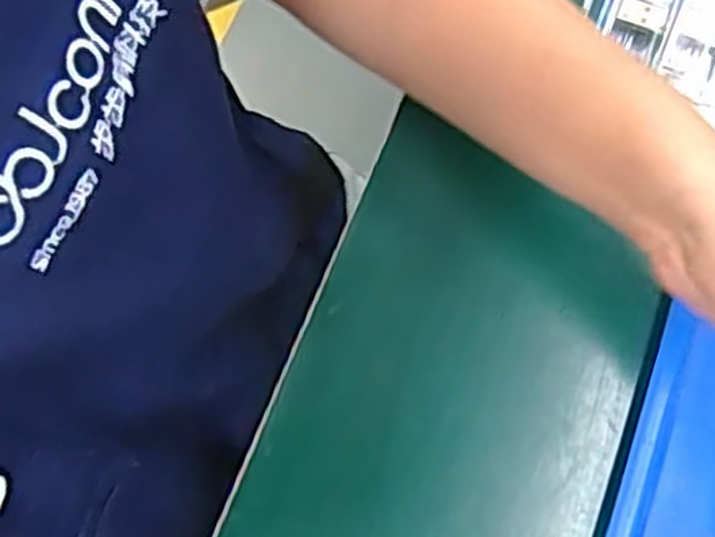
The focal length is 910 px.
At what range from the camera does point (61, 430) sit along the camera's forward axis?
25.4 cm

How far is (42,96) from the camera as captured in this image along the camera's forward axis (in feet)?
0.734

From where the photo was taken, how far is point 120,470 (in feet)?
0.923

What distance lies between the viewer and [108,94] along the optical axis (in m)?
0.239

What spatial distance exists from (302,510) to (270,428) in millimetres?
35

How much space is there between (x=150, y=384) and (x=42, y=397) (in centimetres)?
3.8

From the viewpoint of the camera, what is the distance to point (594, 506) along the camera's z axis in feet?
1.151

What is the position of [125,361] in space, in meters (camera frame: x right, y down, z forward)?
(-0.061, 0.025, 0.265)

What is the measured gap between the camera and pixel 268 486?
371 millimetres

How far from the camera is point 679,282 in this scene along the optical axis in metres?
0.278

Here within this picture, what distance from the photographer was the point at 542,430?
14.28 inches

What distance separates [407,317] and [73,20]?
0.192m

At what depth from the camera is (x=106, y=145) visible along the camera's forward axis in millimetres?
239

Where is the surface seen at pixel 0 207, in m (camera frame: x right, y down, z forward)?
(-0.077, -0.014, 0.222)

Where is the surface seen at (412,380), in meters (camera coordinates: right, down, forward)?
(0.024, 0.046, 0.378)

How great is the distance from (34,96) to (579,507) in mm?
245
